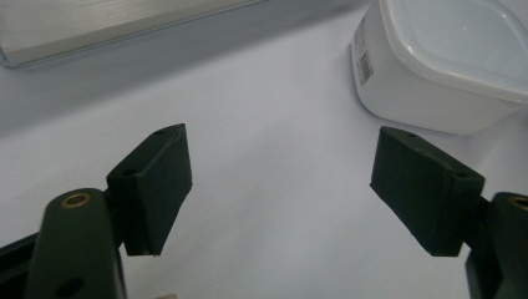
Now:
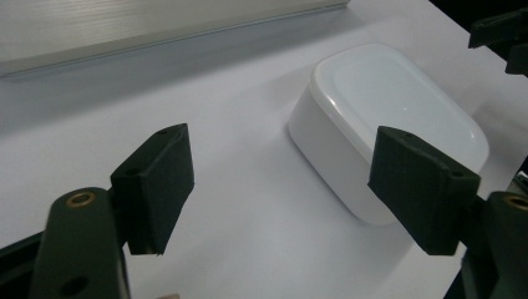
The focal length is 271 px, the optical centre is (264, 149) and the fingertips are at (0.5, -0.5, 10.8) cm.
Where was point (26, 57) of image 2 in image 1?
[38, 45]
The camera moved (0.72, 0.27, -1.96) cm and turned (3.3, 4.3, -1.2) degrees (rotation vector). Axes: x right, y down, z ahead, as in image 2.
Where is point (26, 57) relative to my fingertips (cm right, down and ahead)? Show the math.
Same point in image 1: (38, 45)
Lens distortion: small
Without the rotation = (38, 45) rotated by (-3.3, -4.3, 1.2) degrees = (9, 51)
Shift in x = 9 − 26 = -17 px
Pixels from centre = 9 − 264 = -255 px
Depth = (focal length × move right − pixels from centre × move ahead) / shift = (271 × 0.72 − (-255) × (-1.96)) / (-17) = (195.12 − 499.8) / (-17) = -304.68 / (-17) = 17.9 cm
Right of the camera = (x − centre x) × depth / focal length = (26 − 264) × 17.9 / 271 = -15.7 cm
Down from the camera = (y − centre y) × depth / focal length = (57 − 149) × 17.9 / 271 = -6.1 cm
Offset = (right, down, depth) − fingertips = (-15.7, -6.1, 17.9) − (0.5, -0.5, 10.8) = (-16.2, -5.6, 7.1) cm
Would closing now pinch that exact spot? no
